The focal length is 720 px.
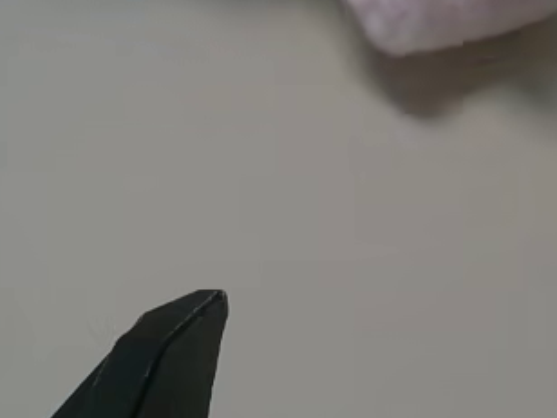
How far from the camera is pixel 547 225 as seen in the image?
21.7 cm

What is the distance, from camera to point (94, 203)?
0.225 m

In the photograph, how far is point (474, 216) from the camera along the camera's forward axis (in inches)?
8.60

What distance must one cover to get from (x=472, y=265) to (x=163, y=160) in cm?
10.7

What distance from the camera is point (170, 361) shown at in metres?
0.099

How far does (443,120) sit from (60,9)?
0.174 meters

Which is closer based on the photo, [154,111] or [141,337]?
[141,337]

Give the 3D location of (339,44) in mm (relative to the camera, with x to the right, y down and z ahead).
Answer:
(26, -68, 299)

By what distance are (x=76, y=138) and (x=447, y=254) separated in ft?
0.430

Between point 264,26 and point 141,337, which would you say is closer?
point 141,337

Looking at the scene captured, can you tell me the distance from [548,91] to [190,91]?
0.140 meters

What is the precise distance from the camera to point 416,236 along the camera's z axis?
211 millimetres

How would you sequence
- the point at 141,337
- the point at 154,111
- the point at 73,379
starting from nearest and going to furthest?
1. the point at 141,337
2. the point at 73,379
3. the point at 154,111

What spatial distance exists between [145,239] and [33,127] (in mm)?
71

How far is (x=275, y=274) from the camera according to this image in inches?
7.94

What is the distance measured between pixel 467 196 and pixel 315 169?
0.050 meters

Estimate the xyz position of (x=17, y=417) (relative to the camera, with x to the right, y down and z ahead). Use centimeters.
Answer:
(-6.1, 4.9, 16.7)

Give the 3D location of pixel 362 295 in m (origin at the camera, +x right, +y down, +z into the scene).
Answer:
(0.023, 0.024, 0.193)

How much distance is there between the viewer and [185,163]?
0.789 feet

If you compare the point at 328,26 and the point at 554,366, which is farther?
the point at 328,26

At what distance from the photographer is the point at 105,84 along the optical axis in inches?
10.88

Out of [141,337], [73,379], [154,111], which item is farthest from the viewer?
[154,111]

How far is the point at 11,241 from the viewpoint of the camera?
211 millimetres
